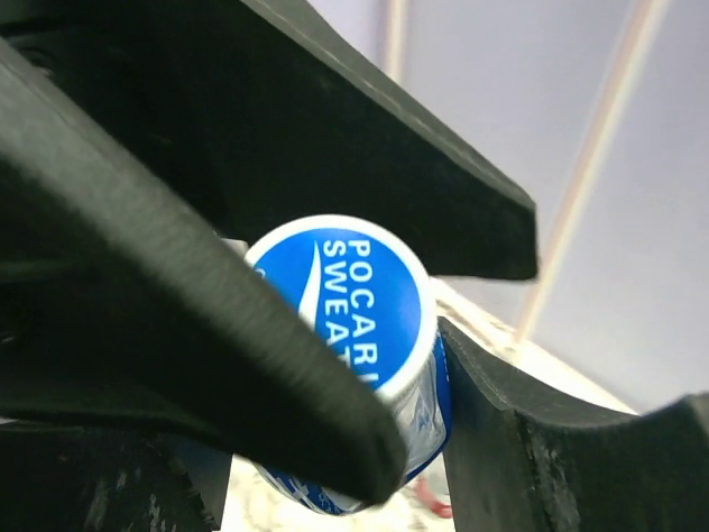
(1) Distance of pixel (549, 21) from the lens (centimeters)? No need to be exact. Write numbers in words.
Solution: Fifty-four centimetres.
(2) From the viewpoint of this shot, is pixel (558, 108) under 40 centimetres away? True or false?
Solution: False.
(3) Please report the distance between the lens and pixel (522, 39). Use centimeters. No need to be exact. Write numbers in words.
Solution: Fifty-seven centimetres.
